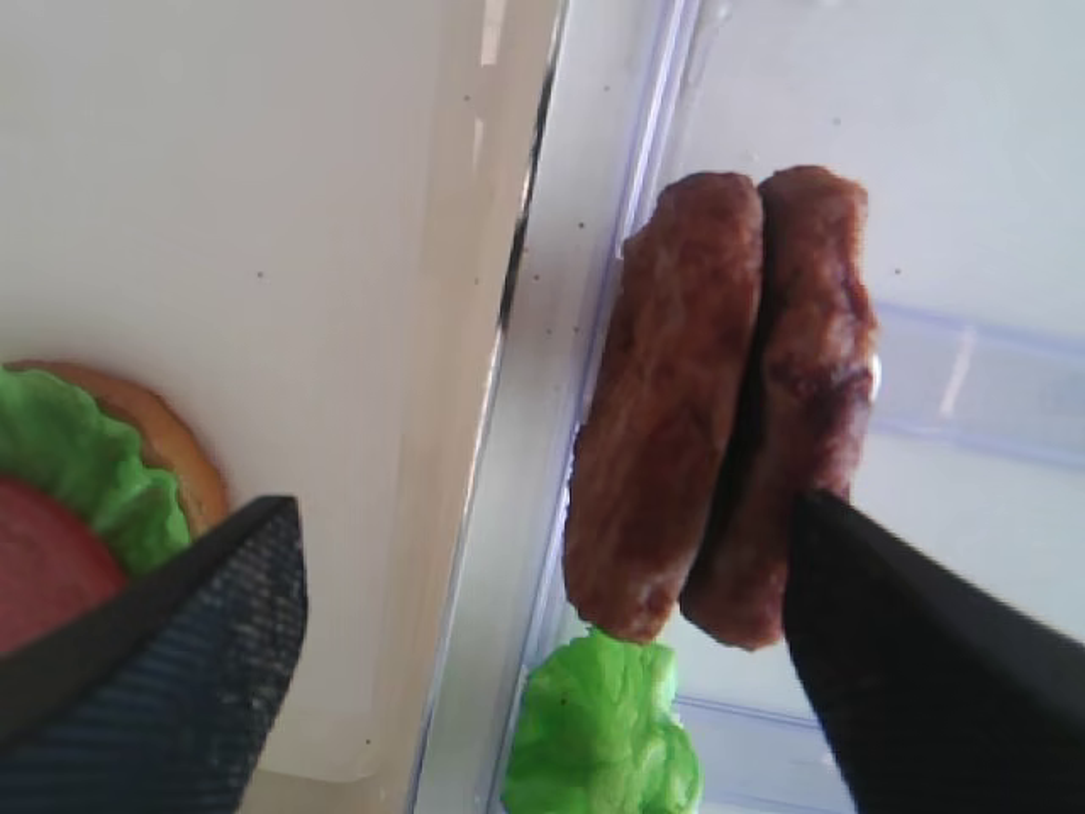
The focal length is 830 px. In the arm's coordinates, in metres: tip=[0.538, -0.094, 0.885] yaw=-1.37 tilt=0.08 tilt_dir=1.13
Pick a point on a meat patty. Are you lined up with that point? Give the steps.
Meat patty: at (653, 436)
Where the gripper would land: (567, 353)
Error right in the picture ≈ 0.015 m
Error up in the picture ≈ 0.015 m (measured parallel to the ground, though from here the point appears below the landing spot)
Picture right, in the arm's axes = (cos(yaw), sin(yaw)) = (cos(-1.37), sin(-1.37)) = (0.199, -0.980)
Picture up, in the arm's axes = (-sin(yaw), cos(yaw)) = (0.980, 0.199)
Move = error right · picture right + error up · picture up = 0.015 · (0.199, -0.980) + 0.015 · (0.980, 0.199) = (0.018, -0.012) m
New position = tip + move = (0.538, -0.094) + (0.018, -0.012) = (0.556, -0.106) m
Length of the move = √(0.018² + (-0.012)²) = 0.022 m
Lined up (within 0.02 m)? 0.022 ≥ 0.02, so no
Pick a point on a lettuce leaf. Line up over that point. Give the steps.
Lettuce leaf: at (61, 445)
Where the gripper would land: (567, 353)
Error right in the picture ≈ -0.123 m
Error up in the picture ≈ -0.018 m
Picture right, in the arm's axes = (cos(yaw), sin(yaw)) = (cos(-1.37), sin(-1.37)) = (0.199, -0.980)
Picture up, in the arm's axes = (-sin(yaw), cos(yaw)) = (0.980, 0.199)
Move = error right · picture right + error up · picture up = -0.123 · (0.199, -0.980) + (-0.018) · (0.980, 0.199) = (-0.042, 0.117) m
New position = tip + move = (0.538, -0.094) + (-0.042, 0.117) = (0.496, 0.023) m
Length of the move = √((-0.042)² + 0.117²) = 0.124 m
Lined up already (within 0.02 m)? 0.124 ≥ 0.02, so no
